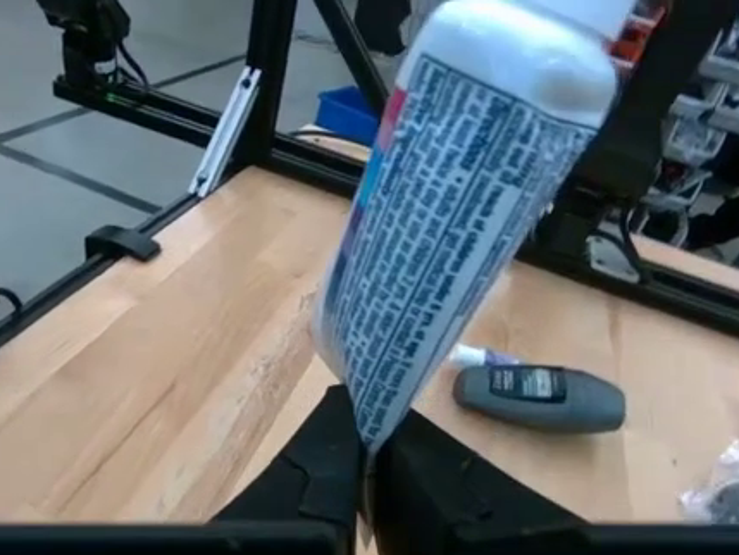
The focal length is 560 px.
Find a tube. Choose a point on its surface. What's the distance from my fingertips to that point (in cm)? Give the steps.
Where the fingertips would meet: pixel (355, 409), depth ≈ 10.9 cm
Tube: pixel (447, 205), depth ≈ 6.9 cm
Ahead = object depth − fingertip depth = 6.9 − 10.9 = -4.0 cm
Right of the fingertips ≈ 0.7 cm
Down from the fingertips ≈ -3.2 cm
Straight-line distance = √(ahead² + right² + down²) = √((-4.0)² + 0.7² + (-3.2)²) = 5.2 cm
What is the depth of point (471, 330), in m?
0.487
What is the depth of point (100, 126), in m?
2.714
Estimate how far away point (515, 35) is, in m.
0.060
